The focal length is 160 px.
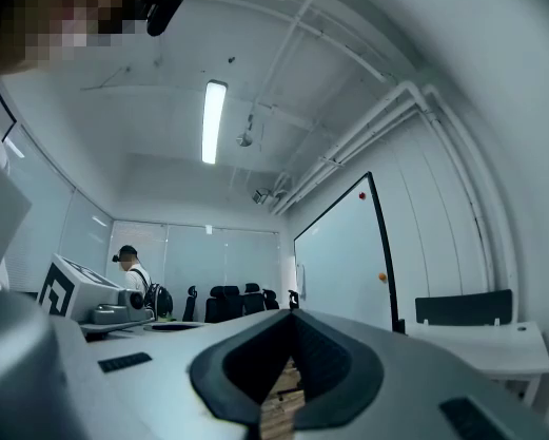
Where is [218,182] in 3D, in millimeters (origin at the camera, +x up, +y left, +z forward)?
(879, 1284, 3574)

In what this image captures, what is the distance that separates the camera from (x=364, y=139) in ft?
5.211

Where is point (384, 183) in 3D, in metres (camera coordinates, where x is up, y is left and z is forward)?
(0.444, -1.232, 1.559)

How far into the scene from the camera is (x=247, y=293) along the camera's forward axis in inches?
116.07

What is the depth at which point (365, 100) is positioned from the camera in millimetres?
1703

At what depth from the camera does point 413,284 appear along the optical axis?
3.603 ft

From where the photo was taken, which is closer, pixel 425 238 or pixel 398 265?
pixel 425 238

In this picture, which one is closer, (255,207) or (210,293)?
(210,293)

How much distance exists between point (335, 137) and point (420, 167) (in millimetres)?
1509

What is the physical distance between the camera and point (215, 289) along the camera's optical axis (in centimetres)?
230.4

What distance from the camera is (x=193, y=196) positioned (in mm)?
3279

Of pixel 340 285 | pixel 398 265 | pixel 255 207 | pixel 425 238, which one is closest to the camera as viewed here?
pixel 340 285

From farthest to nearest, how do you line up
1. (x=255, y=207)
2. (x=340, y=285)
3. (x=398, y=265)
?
(x=255, y=207), (x=398, y=265), (x=340, y=285)

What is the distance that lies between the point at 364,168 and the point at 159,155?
380.7cm

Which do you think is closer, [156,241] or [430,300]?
[430,300]

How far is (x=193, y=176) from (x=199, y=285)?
7.600ft

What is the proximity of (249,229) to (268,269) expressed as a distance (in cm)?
98.3

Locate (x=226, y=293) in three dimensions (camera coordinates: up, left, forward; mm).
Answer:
(-1363, 929, 2747)

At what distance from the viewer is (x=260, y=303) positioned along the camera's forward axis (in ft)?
9.122

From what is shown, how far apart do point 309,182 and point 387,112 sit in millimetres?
1532

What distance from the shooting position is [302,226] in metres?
3.252

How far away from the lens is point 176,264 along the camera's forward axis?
9.102ft

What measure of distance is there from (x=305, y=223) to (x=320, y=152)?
139.2 centimetres
